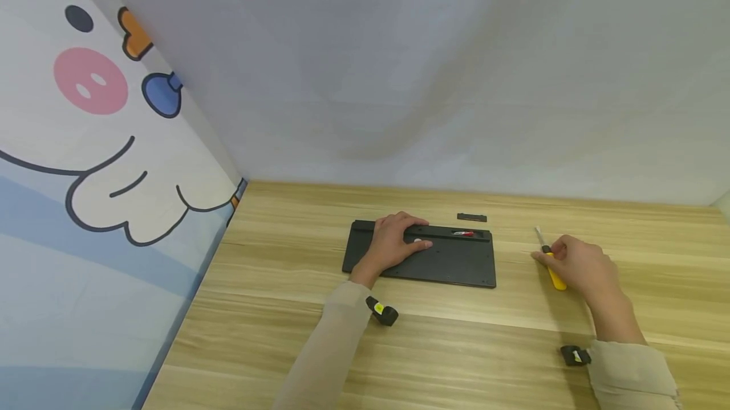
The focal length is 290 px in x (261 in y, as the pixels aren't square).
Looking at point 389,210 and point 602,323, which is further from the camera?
point 389,210

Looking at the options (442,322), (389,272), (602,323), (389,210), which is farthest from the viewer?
(389,210)

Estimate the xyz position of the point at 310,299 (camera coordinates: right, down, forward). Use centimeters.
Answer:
(-11.1, 19.1, 53.8)

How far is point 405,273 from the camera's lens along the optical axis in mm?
545

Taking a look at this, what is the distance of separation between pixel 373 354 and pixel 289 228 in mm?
318

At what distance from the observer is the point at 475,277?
0.530m

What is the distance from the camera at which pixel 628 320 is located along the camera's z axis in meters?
0.383

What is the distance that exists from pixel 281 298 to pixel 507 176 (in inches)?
20.64

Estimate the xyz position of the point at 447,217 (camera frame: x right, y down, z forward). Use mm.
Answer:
(163, 27, 618)

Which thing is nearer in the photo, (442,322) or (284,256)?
(442,322)

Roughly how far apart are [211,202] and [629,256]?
81.8 cm

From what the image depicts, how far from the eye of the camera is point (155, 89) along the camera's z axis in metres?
0.461

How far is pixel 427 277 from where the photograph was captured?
53.9 cm

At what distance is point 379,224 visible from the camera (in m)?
0.579

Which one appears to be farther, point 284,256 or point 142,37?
point 284,256

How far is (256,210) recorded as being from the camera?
65.9cm

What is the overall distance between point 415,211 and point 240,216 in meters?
0.394

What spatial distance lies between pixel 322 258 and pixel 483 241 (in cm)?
32.0

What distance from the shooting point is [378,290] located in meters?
0.540

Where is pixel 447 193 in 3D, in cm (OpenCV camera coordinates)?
(17.2, -3.2, 64.3)

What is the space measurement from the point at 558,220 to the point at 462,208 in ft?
0.618

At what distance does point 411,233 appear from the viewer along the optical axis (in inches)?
23.16

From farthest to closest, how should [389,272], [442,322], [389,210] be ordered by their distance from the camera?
1. [389,210]
2. [389,272]
3. [442,322]
